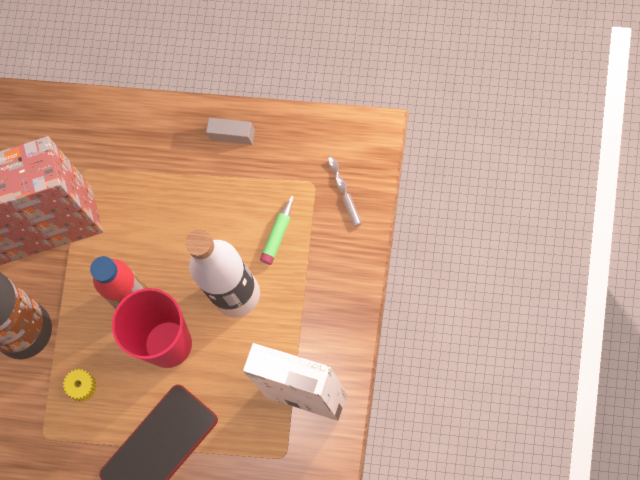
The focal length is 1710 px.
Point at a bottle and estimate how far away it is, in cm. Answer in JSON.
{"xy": [114, 279], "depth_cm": 200.6}
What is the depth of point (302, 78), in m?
3.09
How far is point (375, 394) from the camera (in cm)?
291.0
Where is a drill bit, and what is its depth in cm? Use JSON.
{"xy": [346, 195], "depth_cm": 212.4}
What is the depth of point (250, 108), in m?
2.19
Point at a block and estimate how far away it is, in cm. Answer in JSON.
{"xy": [230, 131], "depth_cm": 214.8}
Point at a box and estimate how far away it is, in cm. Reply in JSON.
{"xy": [296, 381], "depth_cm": 190.9}
